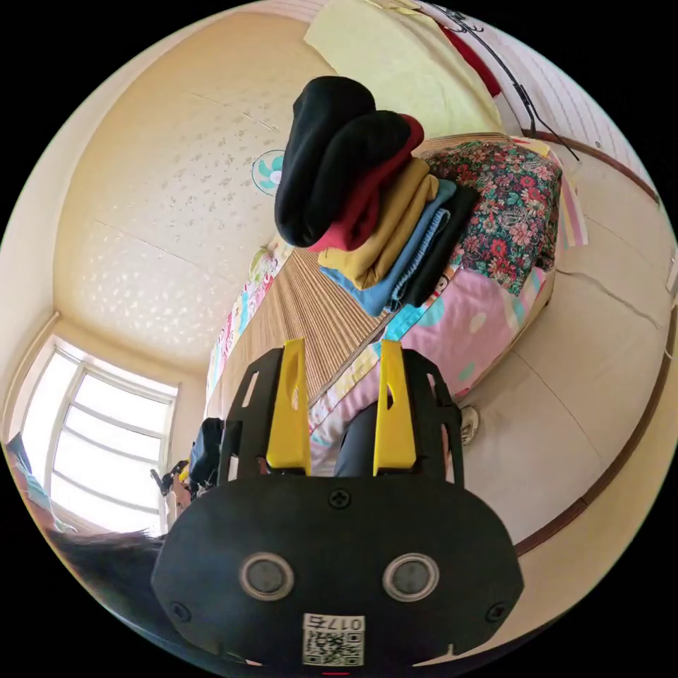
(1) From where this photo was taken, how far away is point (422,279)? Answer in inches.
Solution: 12.1 inches
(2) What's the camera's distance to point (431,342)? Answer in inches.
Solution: 13.5 inches
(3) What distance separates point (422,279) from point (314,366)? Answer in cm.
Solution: 34.3 centimetres
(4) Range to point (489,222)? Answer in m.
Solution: 0.237 metres
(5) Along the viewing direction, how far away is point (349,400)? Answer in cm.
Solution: 42.0 centimetres
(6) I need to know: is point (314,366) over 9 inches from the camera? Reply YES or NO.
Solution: YES
